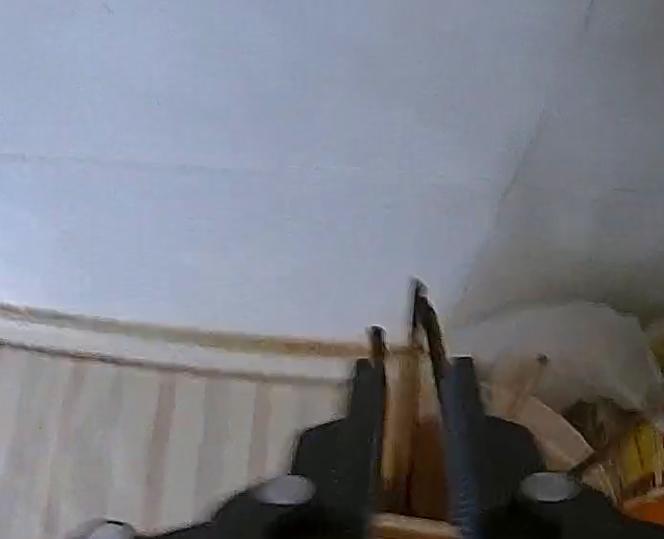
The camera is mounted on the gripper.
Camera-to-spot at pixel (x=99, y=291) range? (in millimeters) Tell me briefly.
About 361 mm.
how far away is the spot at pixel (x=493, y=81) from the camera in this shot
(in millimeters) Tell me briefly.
It's 195 mm away.
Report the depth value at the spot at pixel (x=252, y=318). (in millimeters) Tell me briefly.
Maybe 370 mm.
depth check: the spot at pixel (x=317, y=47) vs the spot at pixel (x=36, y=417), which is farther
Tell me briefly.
The spot at pixel (x=36, y=417), by depth.
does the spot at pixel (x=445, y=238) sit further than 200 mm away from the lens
yes
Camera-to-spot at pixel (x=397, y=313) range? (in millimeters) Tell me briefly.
349 mm.
